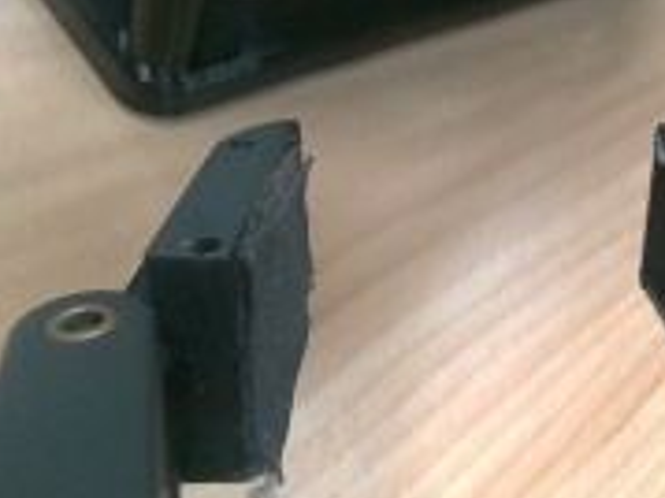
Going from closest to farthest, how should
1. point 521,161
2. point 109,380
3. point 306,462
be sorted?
point 109,380 < point 306,462 < point 521,161

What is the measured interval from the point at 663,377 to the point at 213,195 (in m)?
0.161

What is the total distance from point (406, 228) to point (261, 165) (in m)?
0.119

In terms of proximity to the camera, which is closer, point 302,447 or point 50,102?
point 302,447

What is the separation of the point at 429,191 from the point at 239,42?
65 millimetres

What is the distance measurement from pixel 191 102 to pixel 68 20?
39mm

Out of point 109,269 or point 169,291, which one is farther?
point 109,269

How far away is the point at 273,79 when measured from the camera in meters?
0.226

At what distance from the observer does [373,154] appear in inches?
8.89

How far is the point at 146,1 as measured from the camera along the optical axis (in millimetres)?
193

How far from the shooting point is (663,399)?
0.204 metres

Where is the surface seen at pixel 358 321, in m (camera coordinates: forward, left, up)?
(0.193, -0.007, -0.017)

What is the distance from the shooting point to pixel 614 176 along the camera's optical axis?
0.250 metres

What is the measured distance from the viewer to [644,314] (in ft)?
0.723

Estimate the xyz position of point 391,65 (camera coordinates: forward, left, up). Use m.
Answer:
(0.249, -0.019, 0.058)

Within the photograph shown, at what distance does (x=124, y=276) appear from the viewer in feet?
0.604

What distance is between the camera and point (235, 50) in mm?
218

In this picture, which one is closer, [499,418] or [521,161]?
[499,418]

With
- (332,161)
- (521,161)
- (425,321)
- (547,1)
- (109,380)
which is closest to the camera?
(109,380)

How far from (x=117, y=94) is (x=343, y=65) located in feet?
0.223

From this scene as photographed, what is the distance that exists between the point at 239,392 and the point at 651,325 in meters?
0.167

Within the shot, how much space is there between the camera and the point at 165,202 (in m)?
0.198

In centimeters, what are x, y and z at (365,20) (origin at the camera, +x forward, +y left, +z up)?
(24.2, -1.1, 6.9)
